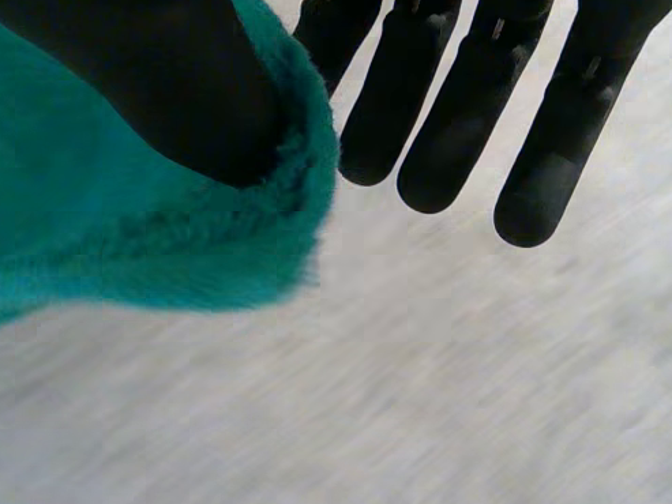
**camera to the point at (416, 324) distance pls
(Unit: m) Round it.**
approximately 0.43 m

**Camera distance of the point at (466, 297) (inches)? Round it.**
approximately 17 in

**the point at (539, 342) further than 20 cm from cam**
yes

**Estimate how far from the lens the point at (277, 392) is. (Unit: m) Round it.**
approximately 0.45 m

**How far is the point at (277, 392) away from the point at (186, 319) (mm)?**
approximately 99 mm

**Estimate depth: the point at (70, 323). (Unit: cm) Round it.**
approximately 45 cm

